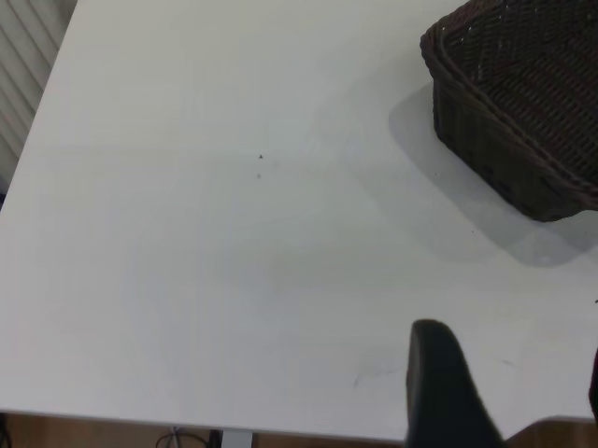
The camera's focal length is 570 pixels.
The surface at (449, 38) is 9.2 centimeters above the tabletop.
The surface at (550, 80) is 1.7 centimeters above the tabletop.
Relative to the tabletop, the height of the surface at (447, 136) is 1.8 centimeters.
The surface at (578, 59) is 1.7 centimeters above the tabletop.
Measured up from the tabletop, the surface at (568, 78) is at 1.8 centimeters.
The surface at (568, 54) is 2.0 centimeters above the tabletop.
